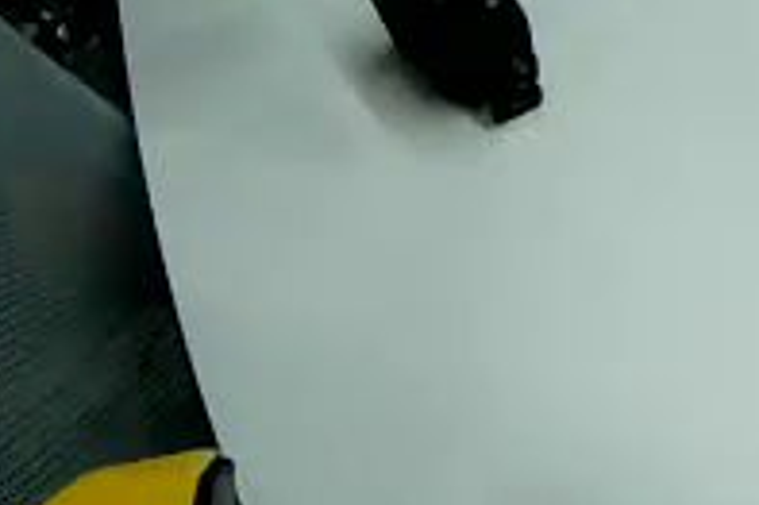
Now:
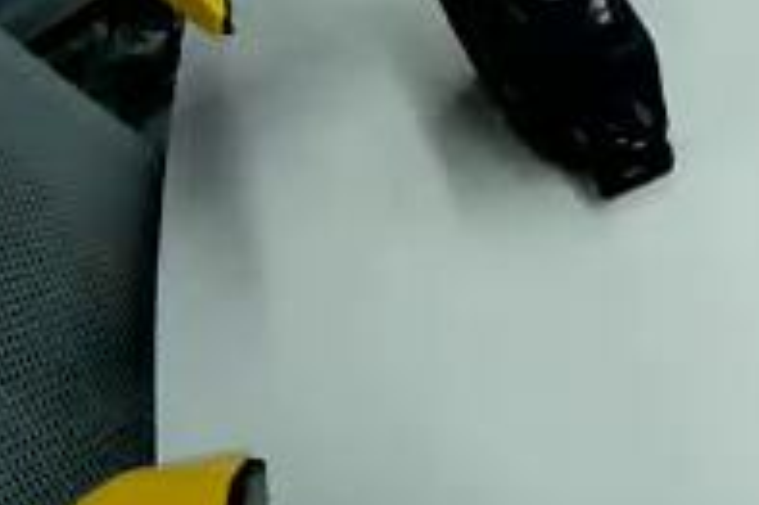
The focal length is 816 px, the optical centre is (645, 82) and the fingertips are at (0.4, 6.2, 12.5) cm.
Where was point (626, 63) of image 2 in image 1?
[510, 34]
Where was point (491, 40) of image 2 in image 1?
[413, 21]
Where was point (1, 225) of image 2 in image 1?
[15, 181]
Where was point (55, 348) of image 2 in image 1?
[71, 287]
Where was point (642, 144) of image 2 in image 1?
[521, 87]
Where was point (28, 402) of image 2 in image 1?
[64, 322]
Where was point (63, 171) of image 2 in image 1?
[55, 134]
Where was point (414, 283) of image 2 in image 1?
[340, 213]
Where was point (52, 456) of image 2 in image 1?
[87, 364]
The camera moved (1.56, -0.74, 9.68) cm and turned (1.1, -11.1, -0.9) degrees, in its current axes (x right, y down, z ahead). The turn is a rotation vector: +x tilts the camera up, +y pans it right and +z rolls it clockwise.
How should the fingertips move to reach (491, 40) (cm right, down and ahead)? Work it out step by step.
Match in image 1: (413, 21)
Lens distortion: small
Corrected for the turn = (413, 21) rotated by (-1.1, 11.1, 0.9) degrees = (578, 36)
Shift in x = 578 − 491 = 87 px
Pixels from centre = 578 − 645 = -67 px
Depth = (focal length × move right − pixels from centre × move ahead) ÷ shift = (816 × 1.56 − (-67) × 9.68) ÷ 87 = (1272.96 − (-648.56)) ÷ 87 = 1921.52 ÷ 87 = 22.1 cm
Right of the camera = (x − centre x) × depth ÷ focal length = (491 − 645) × 22.1 ÷ 816 = -4.2 cm
Down from the camera = (y − centre y) × depth ÷ focal length = (40 − 82) × 22.1 ÷ 816 = -1.1 cm
From the fingertips = (right, down, depth) − fingertips = (-4.2, -1.1, 22.1) − (0.4, 6.2, 12.5) = (-4.6, -7.3, 9.6) cm
Would the fingertips close on that exact spot? no
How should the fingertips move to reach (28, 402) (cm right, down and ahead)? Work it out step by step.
Match in image 1: (64, 322)
Lens distortion: too large to triangulate
Depth ≈ 17.5 cm
Right of the camera ≈ -18.1 cm
Down from the camera ≈ 9.4 cm
From the fingertips = (right, down, depth) − fingertips = (-18.1, 9.4, 17.5) − (0.4, 6.2, 12.5) = (-18.5, 3.2, 5.0) cm
Would the fingertips close on that exact spot? no
